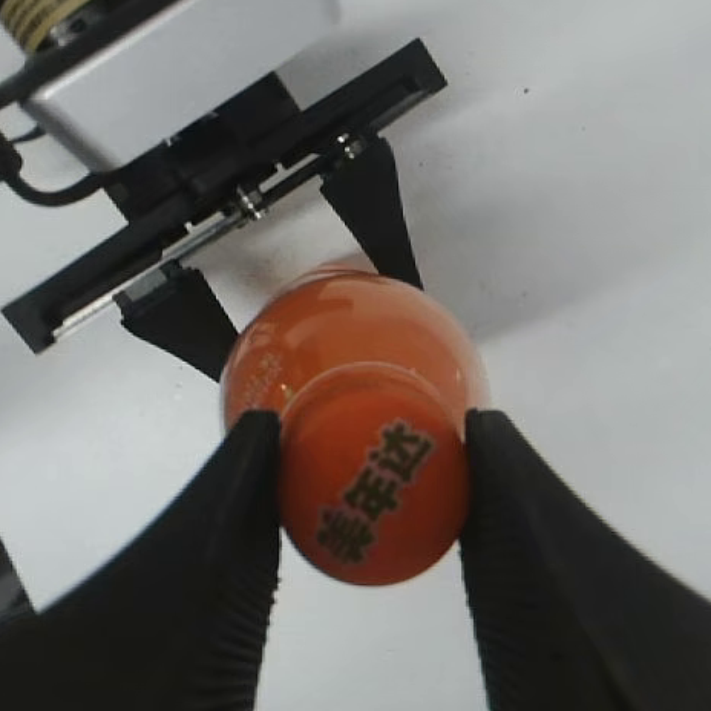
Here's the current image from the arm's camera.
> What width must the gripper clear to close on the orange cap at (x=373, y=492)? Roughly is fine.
Roughly 26 mm.
